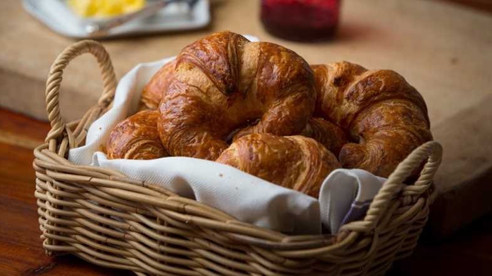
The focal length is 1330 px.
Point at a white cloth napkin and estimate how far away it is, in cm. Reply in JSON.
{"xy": [230, 179], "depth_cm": 89.8}
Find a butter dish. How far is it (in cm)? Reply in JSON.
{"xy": [133, 27], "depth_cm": 126.1}
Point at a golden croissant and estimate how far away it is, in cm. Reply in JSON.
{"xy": [233, 94], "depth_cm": 94.4}
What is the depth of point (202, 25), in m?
1.278
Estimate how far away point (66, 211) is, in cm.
94.3
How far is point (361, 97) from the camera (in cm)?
97.6
